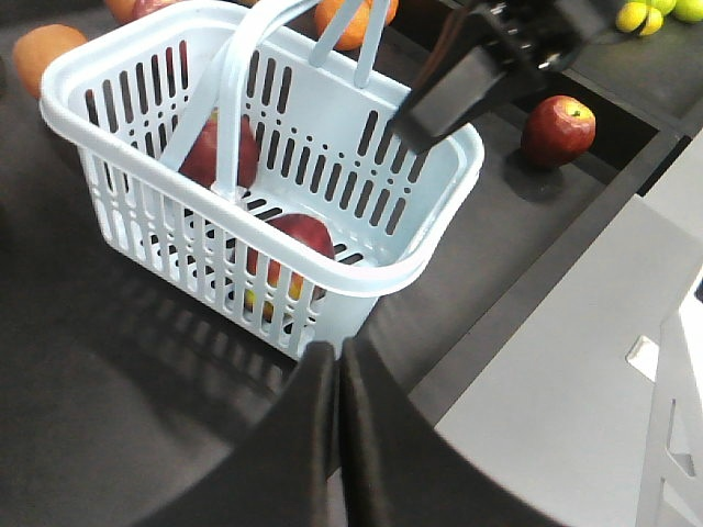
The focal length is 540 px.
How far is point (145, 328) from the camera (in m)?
0.41
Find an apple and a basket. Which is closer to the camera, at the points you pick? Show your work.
Apple: pixel (560, 126), depth ≈ 60.1 cm
Basket: pixel (133, 96), depth ≈ 40.7 cm
Comparison: 40.7 < 60.1
Closer: basket
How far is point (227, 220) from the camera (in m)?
0.29
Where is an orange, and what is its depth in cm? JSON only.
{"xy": [45, 43], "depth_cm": 50.6}
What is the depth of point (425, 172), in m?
0.43
